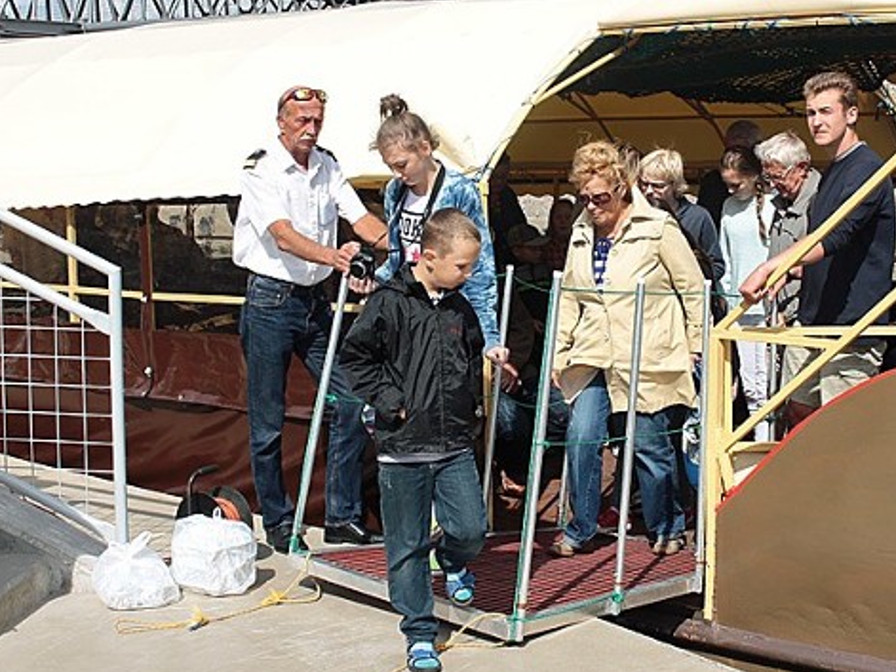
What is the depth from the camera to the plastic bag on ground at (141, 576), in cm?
562.5
